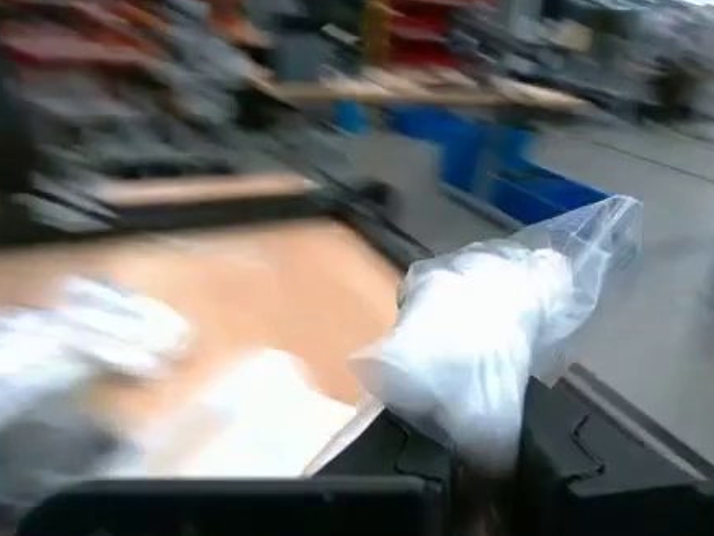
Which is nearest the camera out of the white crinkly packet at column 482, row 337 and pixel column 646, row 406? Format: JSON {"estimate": "white crinkly packet at column 482, row 337"}
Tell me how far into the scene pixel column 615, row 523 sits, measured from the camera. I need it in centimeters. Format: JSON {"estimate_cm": 4.4}
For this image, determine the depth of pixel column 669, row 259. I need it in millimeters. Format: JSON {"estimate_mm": 2867}
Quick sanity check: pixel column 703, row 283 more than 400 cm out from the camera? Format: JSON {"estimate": false}
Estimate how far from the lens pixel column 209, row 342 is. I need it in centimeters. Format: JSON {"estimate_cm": 45.7}
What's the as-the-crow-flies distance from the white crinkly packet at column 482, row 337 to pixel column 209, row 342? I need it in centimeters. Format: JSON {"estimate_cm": 40.5}
